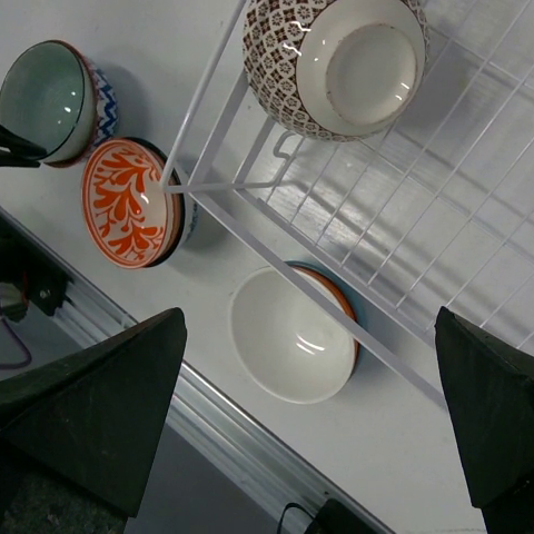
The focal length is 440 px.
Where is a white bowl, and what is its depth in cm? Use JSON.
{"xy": [296, 350], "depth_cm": 39.6}
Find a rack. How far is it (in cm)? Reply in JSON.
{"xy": [508, 205], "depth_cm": 31.8}
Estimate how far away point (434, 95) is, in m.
0.32
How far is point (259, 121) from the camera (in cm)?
39.1
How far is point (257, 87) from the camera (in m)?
0.26
